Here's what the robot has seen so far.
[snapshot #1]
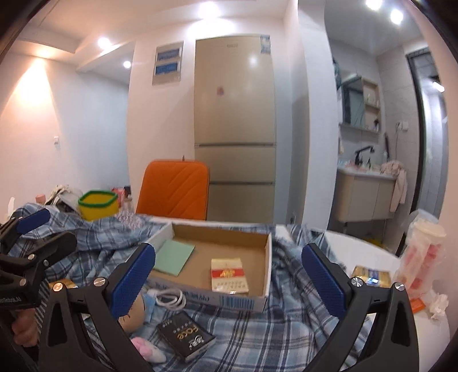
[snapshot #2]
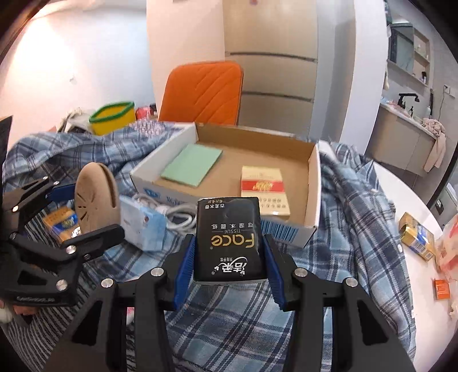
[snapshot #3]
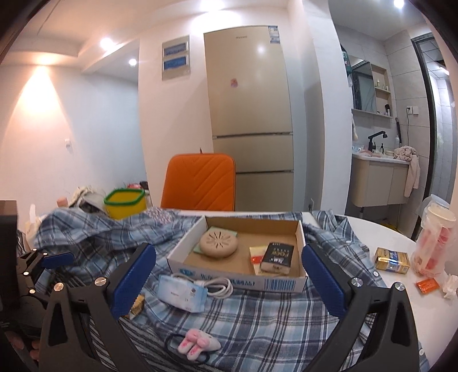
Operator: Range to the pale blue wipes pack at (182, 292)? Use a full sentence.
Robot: The distance between the lens and the pale blue wipes pack at (182, 292) is 22.6 centimetres.
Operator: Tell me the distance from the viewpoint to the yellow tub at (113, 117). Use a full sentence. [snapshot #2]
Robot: The yellow tub at (113, 117) has a depth from the camera of 35.1 centimetres.
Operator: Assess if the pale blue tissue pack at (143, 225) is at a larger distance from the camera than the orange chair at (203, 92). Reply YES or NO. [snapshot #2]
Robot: NO
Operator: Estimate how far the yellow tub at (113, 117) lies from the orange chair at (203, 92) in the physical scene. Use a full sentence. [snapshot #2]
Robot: The direct distance between the orange chair at (203, 92) and the yellow tub at (113, 117) works out to 28.1 centimetres.
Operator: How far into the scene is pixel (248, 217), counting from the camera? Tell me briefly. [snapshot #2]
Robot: Along the camera's viewing axis, pixel (248, 217) is 12.2 centimetres out.
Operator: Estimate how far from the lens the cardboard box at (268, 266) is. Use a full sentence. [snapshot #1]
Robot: From where the picture was taken, the cardboard box at (268, 266) is about 27.4 centimetres away.
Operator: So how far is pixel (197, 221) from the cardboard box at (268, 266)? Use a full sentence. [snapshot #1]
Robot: Pixel (197, 221) and the cardboard box at (268, 266) sit about 31.4 centimetres from each other.
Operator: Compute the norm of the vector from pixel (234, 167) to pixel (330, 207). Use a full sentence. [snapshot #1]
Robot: In the real scene, pixel (234, 167) and pixel (330, 207) are separated by 80.2 centimetres, point to point.
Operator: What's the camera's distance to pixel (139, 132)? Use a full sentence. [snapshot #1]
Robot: Seen from the camera, pixel (139, 132) lies at a depth of 159.3 centimetres.
